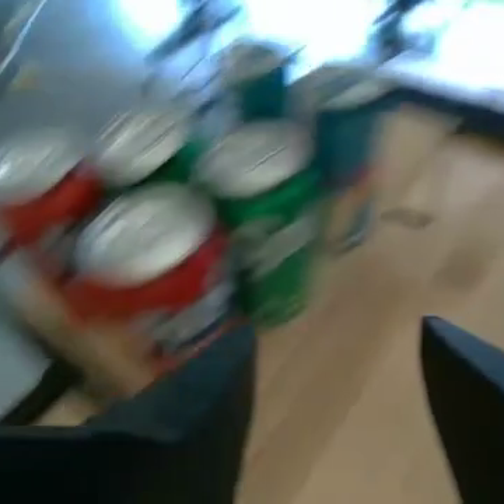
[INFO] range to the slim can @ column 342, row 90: 10.6 inches
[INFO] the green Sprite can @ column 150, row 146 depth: 9.9 inches
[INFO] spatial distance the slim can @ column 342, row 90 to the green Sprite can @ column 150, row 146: 4.6 inches
